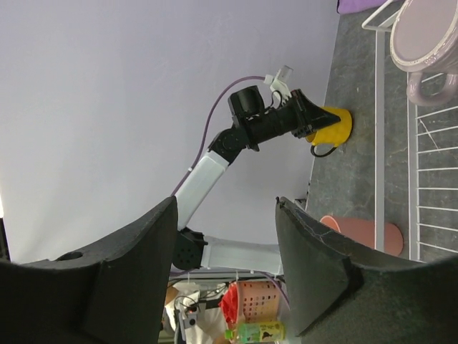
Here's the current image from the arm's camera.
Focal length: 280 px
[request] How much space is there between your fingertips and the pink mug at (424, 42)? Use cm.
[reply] Distance is 31.3 cm.
